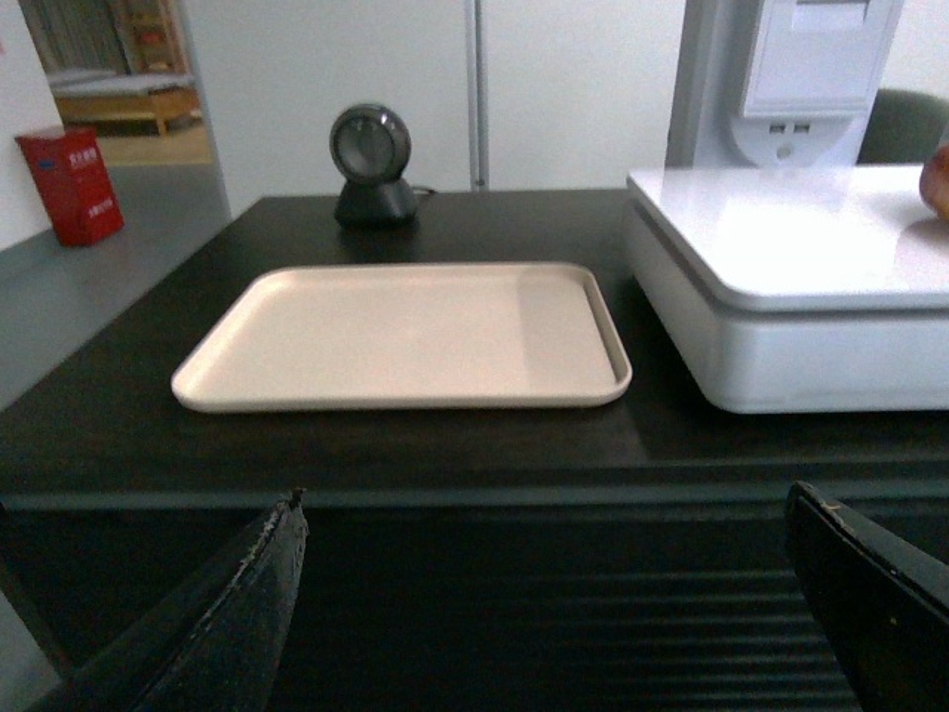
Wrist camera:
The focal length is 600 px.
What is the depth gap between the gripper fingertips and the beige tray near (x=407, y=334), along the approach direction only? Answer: Around 0.342 m.
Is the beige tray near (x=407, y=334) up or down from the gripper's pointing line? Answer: Down.
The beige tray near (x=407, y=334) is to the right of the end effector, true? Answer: Nope.
